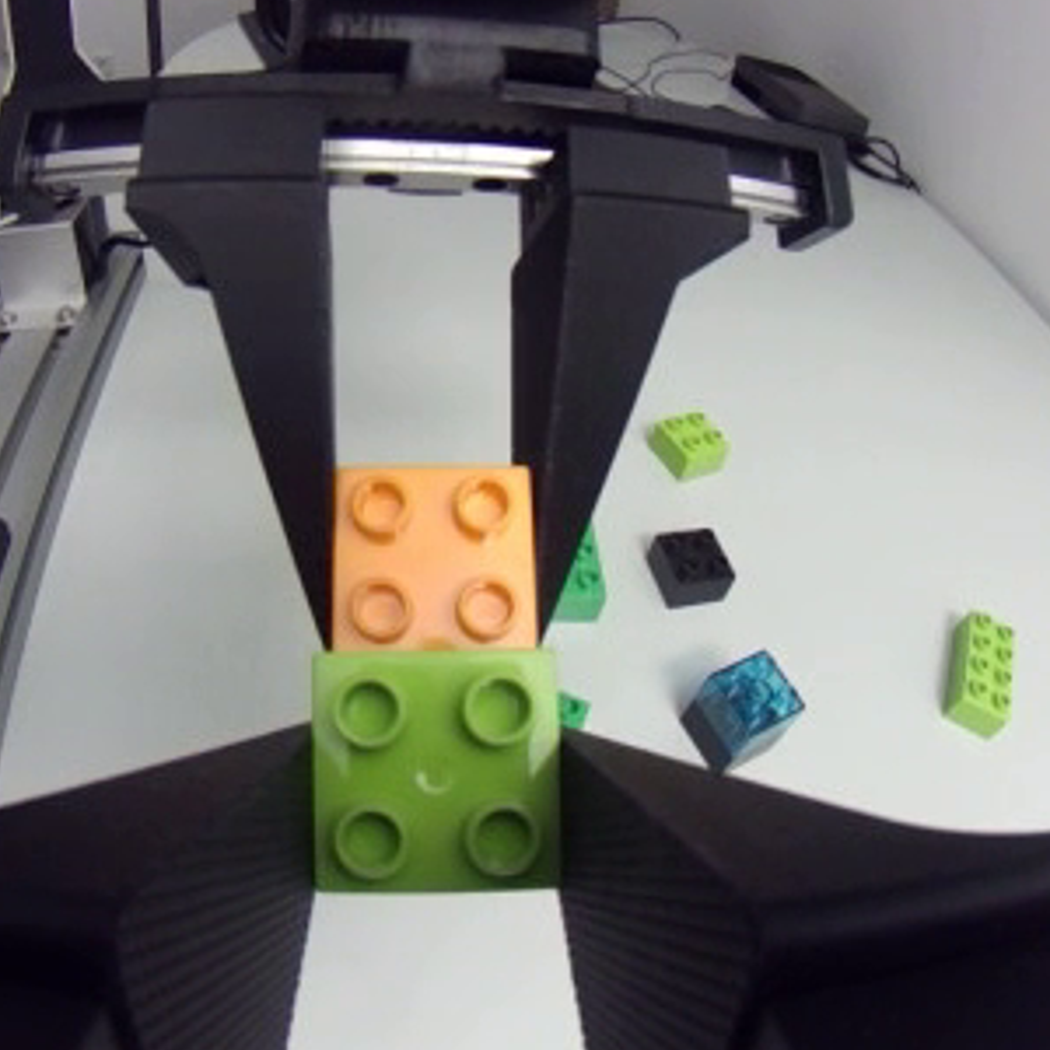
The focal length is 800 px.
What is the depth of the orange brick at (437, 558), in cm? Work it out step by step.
Real size ~ 3.0 cm
Endpoints: (334, 558), (533, 558)
Apparent size = 533 - 334 = 199 px
Depth = focal length * real size / apparent size = 800 * 3.0 / 199 = 12.1 cm
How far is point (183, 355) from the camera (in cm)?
46.3
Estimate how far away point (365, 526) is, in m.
0.118
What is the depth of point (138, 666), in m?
0.321
